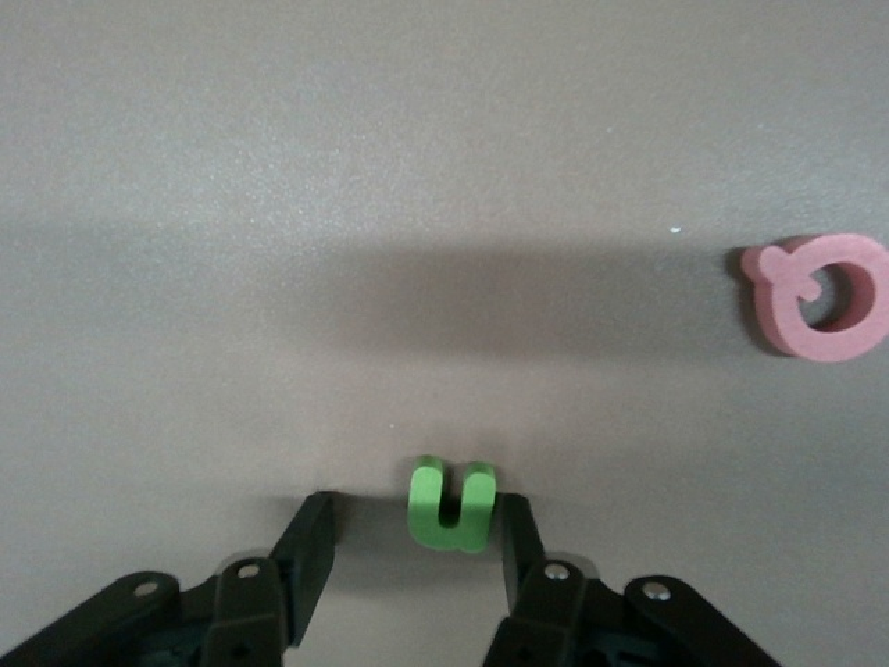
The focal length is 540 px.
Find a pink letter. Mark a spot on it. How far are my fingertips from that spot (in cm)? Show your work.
Where the fingertips would meet: at (415, 543), depth ≈ 16.4 cm
Pink letter: at (820, 295), depth ≈ 14.2 cm
Ahead = object depth - fingertip depth = 14.2 - 16.4 = -2.2 cm
Right of the fingertips ≈ 10.9 cm
Down from the fingertips ≈ -7.4 cm
Straight-line distance = √(ahead² + right² + down²) = √((-2.2)² + 10.9² + (-7.4)²) = 13.4 cm
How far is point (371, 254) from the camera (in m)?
0.144
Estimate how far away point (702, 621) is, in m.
0.098
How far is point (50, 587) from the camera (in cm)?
16.3
